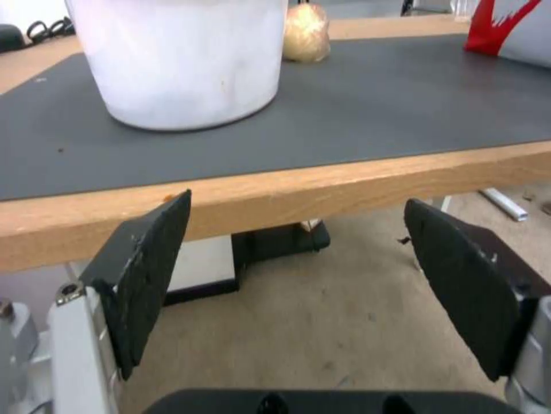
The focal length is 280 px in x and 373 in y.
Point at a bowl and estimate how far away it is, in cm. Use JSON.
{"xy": [184, 63], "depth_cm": 21.0}
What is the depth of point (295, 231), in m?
1.344
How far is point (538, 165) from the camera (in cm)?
23.2
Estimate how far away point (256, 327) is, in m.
1.021
